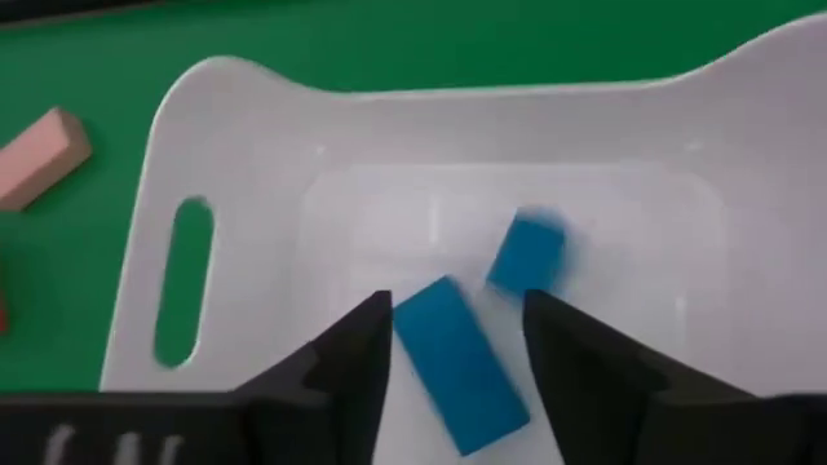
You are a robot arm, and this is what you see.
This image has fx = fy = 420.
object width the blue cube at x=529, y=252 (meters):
0.022
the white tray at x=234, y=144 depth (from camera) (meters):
0.148
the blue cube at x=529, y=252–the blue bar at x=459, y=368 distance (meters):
0.049
